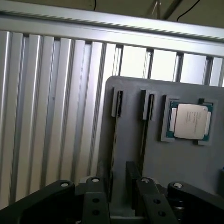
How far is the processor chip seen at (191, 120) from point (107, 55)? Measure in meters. Taking depth into account, the processor chip seen at (191, 120) and point (107, 55) are 0.132 meters apart.
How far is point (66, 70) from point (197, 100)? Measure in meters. Taking depth into account, point (66, 70) and point (197, 100) are 0.173 meters apart.
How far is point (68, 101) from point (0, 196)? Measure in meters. Taking depth into account, point (68, 101) and point (0, 196) are 0.159 meters apart.
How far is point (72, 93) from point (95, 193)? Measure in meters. Taking depth into account, point (72, 93) and point (95, 193) are 0.168 meters apart.
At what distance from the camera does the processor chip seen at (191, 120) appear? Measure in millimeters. Measured from the camera, the processor chip seen at (191, 120) is 227 millimeters away.
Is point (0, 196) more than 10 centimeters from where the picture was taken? yes
